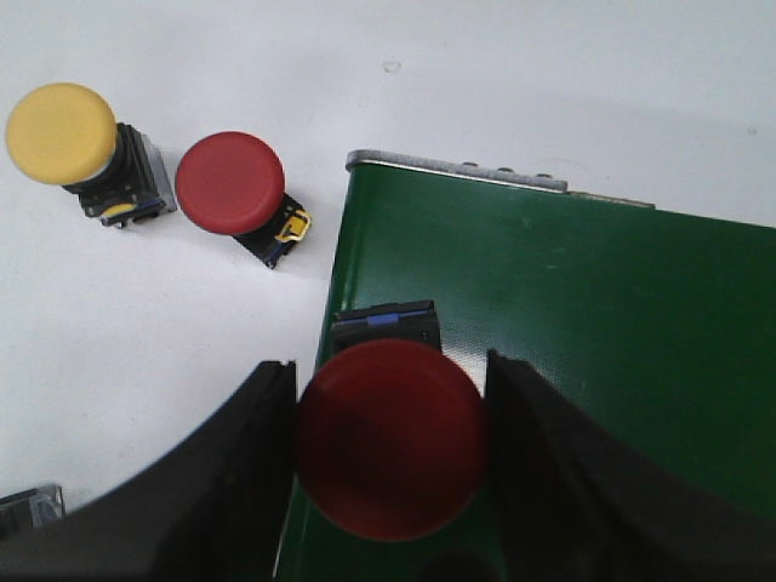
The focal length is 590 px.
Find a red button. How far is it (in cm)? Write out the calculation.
Location: (230, 182)
Opposite edges: (176, 183), (284, 183)
Size in pixels = 284 - 176 = 108 px
Real size ~ 3.8 cm
Distance from the camera = focal length * real size / size in pixels = 590 * 3.8 / 108 = 20.8 cm
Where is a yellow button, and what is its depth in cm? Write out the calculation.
Location: (61, 130)
Opposite edges: (61, 84), (61, 183)
Size in pixels = 183 - 84 = 99 px
Real size ~ 3.6 cm
Distance from the camera = focal length * real size / size in pixels = 590 * 3.6 / 99 = 21.5 cm
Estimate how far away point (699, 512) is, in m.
0.07
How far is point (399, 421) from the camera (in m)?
0.11
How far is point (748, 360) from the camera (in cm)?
20.9
